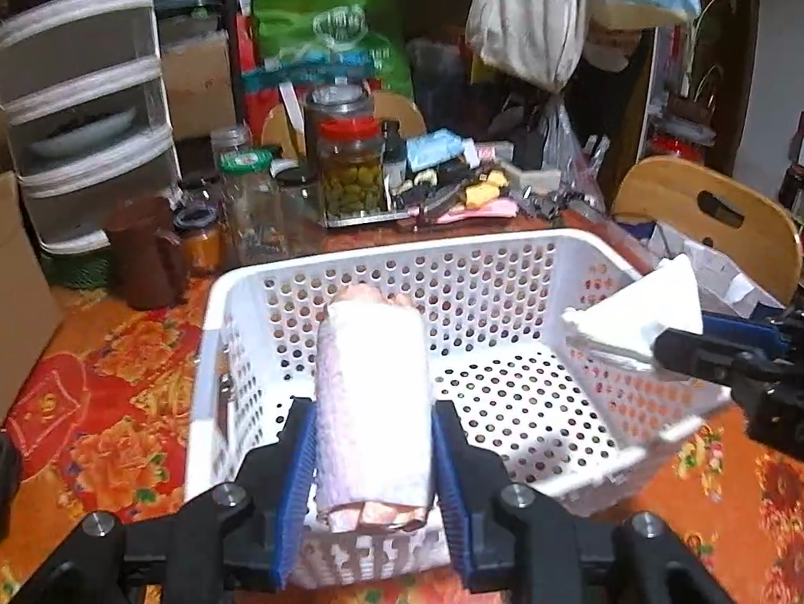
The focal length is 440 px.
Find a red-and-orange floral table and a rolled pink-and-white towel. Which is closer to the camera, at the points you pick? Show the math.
Red-and-orange floral table: pixel (98, 431), depth ≈ 33.1 cm
Rolled pink-and-white towel: pixel (373, 395), depth ≈ 11.4 cm
Compare the depths: 11.4 < 33.1
Closer: rolled pink-and-white towel
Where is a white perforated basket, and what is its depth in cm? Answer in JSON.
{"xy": [241, 302], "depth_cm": 30.6}
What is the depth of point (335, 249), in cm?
58.2
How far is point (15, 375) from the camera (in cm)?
35.1
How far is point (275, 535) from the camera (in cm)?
6.7
